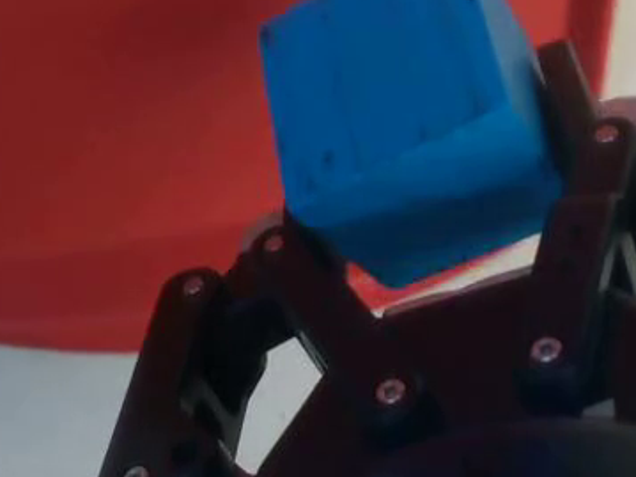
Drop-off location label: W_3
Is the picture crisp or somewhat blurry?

Somewhat blurry

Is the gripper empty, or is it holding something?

Holding something

Which is nearer to us in this shot, the spot at (105,398) or the spot at (190,22)?

spot at (190,22)

What's the z-distance of the tray at (73,62) from the camera, in mm? Leave out the unit.

339

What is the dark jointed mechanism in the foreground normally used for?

Gripping and holding objects

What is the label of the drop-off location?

The drop-off location is labelled W_3.

Can you see whether the spot at (498,112) or the spot at (197,249) is farther from the camera?

spot at (197,249)

